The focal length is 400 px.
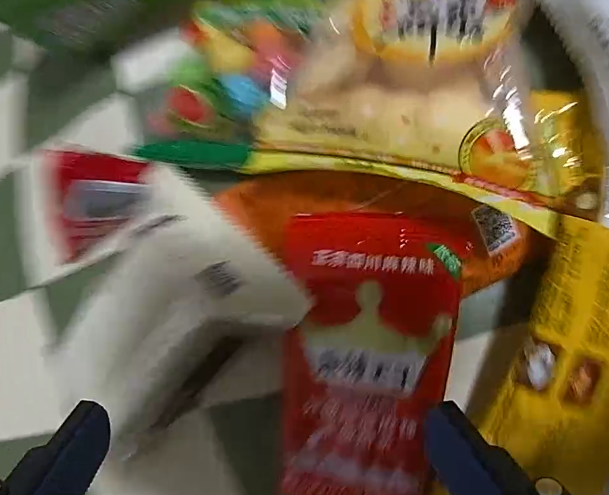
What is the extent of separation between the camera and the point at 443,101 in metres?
0.114

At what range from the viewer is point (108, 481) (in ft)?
0.459

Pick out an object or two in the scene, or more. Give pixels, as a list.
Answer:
- white packet (191, 316)
- yellow pack (598, 340)

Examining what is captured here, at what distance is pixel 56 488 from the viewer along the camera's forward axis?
6.3 centimetres

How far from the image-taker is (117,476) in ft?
0.458

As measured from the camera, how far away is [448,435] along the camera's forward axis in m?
0.090
